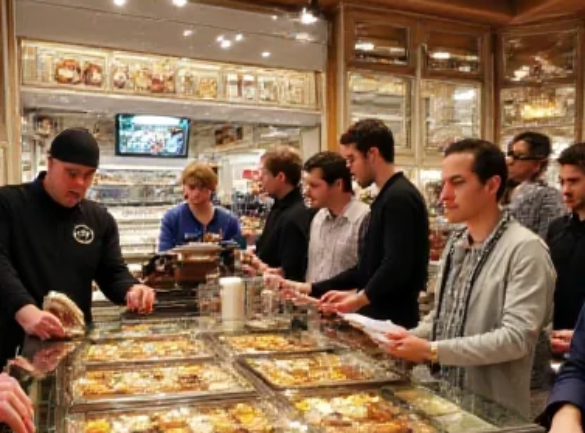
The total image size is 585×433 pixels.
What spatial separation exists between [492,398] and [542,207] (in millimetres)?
2455

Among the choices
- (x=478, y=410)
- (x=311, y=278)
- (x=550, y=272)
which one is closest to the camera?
(x=478, y=410)

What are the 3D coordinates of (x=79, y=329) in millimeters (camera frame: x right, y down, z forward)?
(-943, 502, 2991)

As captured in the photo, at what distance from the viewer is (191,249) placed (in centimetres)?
434

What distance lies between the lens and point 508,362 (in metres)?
2.65

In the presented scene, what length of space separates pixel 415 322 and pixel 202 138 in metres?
4.89

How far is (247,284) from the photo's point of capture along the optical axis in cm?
400

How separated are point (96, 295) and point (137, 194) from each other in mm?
1313

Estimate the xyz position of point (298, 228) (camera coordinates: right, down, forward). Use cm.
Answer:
(4, 10, 518)

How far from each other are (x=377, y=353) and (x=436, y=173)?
640 cm

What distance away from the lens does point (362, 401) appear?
217cm

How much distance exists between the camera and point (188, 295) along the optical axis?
13.9 feet

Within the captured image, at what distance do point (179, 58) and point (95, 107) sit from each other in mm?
1087

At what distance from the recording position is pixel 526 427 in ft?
6.03

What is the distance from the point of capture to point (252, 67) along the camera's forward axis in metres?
7.91

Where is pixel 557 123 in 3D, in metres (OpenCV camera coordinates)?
(3.22, -1.11, 8.84)

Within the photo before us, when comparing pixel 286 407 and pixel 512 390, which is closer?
pixel 286 407

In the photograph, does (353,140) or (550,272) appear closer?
(550,272)

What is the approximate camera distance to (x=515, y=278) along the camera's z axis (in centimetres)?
258

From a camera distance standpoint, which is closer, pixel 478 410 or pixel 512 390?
pixel 478 410

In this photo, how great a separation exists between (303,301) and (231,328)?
70cm

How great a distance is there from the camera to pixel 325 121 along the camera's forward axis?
8127 mm

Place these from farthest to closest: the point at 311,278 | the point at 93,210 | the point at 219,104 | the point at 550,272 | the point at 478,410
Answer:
the point at 219,104, the point at 311,278, the point at 93,210, the point at 550,272, the point at 478,410
